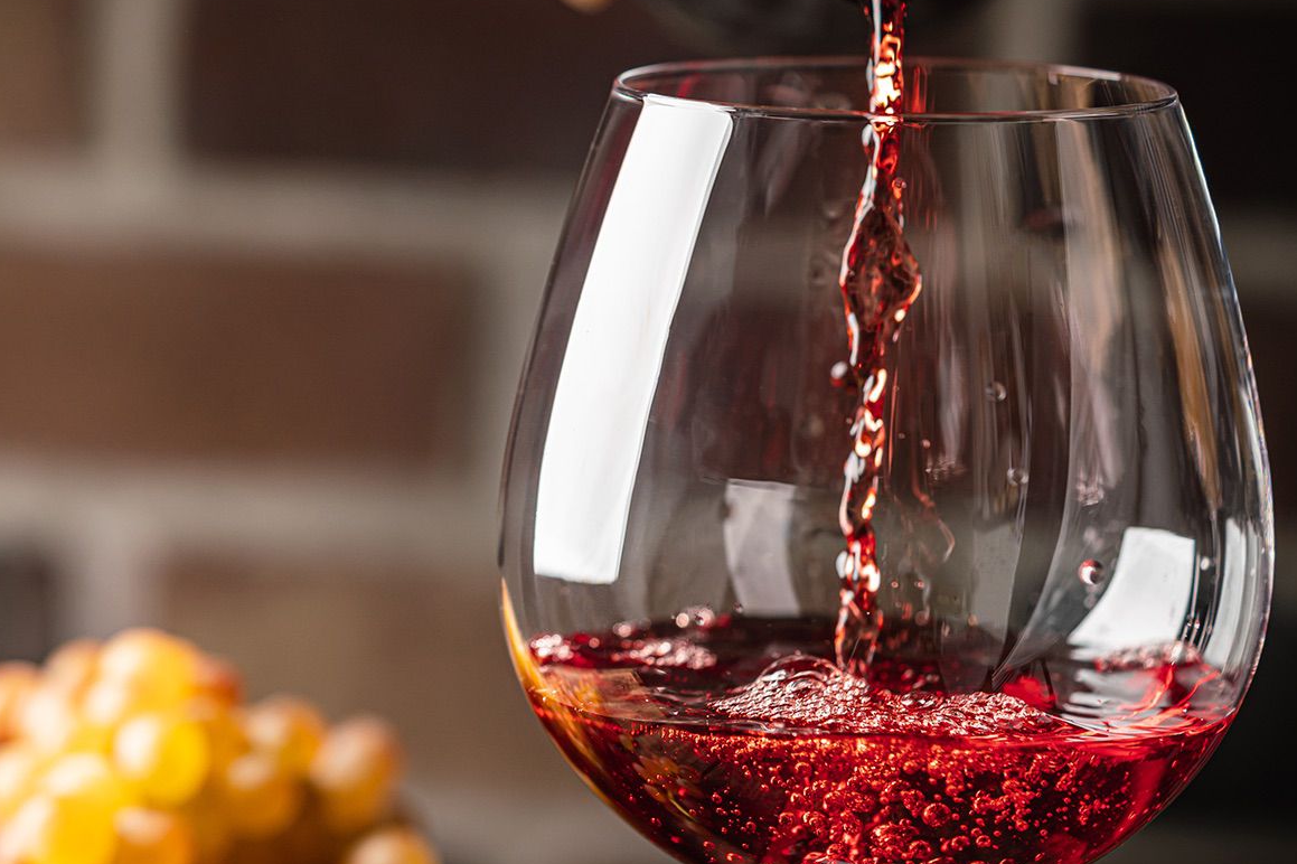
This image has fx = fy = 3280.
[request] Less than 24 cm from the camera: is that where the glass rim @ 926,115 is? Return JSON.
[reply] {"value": false}
